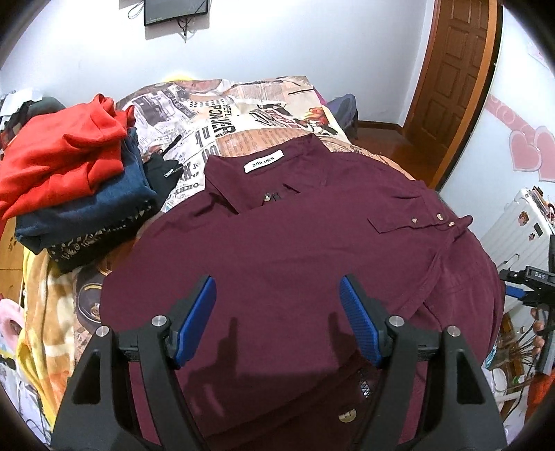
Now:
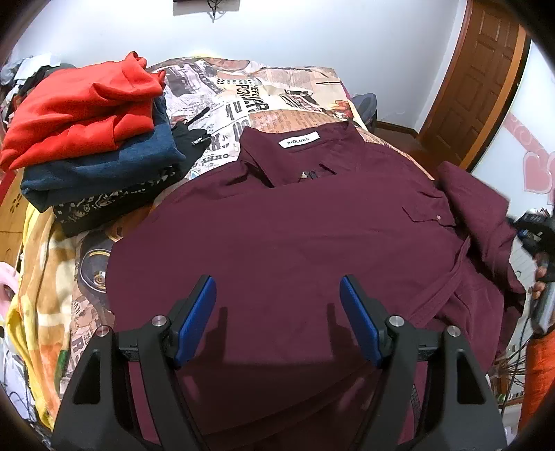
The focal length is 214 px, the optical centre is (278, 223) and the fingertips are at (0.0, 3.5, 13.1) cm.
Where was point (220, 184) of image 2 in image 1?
[189, 215]
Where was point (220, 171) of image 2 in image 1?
[190, 203]
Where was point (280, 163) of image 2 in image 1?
[243, 189]
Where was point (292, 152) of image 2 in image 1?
[257, 174]
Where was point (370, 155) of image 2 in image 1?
[337, 166]
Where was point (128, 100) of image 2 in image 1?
[97, 146]
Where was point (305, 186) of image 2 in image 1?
[269, 209]
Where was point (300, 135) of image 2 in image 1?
[264, 155]
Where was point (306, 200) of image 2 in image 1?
[268, 224]
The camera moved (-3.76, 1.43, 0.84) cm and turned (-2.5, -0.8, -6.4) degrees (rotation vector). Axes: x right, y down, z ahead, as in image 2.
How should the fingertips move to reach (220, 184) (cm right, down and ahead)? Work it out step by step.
Match in image 1: (189, 215)
Lens distortion: too large to triangulate
Depth by eye ~ 24.8 cm
Right of the camera ~ -7.1 cm
Down from the camera ~ -4.8 cm
Offset = (right, down, depth) - fingertips = (-7.1, -4.8, 24.8) - (0.0, 3.5, 13.1) = (-7.1, -8.3, 11.7) cm
Between the fingers? no
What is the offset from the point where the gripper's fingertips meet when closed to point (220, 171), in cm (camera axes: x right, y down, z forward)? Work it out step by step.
Match in image 1: (190, 203)
Lens distortion: too large to triangulate
Depth by eye ~ 26.1 cm
Right of the camera ~ -7.4 cm
Down from the camera ~ -6.6 cm
Offset = (right, down, depth) - fingertips = (-7.4, -6.6, 26.1) - (0.0, 3.5, 13.1) = (-7.4, -10.1, 13.0) cm
Between the fingers? no
